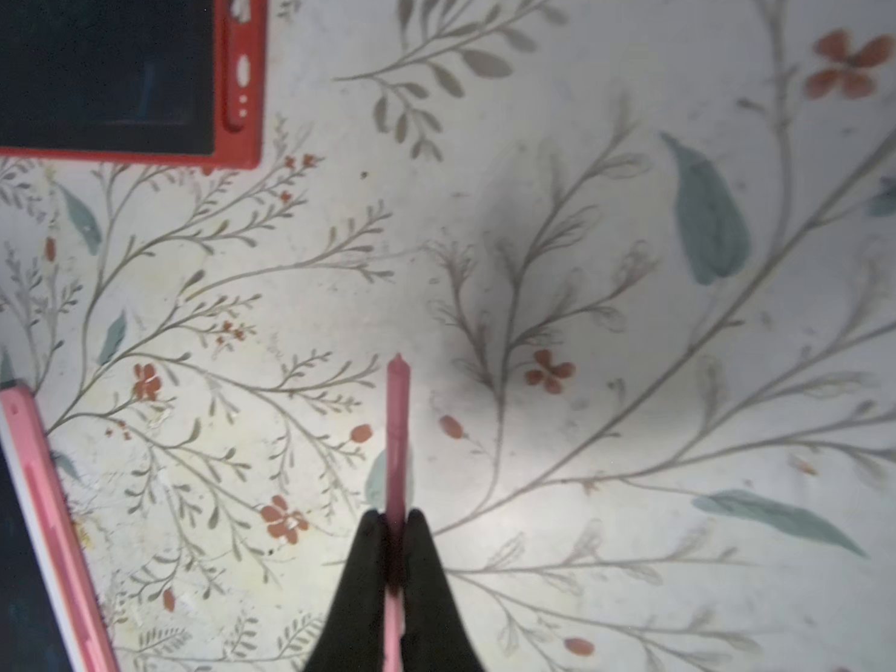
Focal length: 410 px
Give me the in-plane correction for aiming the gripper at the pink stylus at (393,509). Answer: Left 0.2 cm, then up 1.0 cm
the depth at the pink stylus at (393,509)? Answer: 8.9 cm
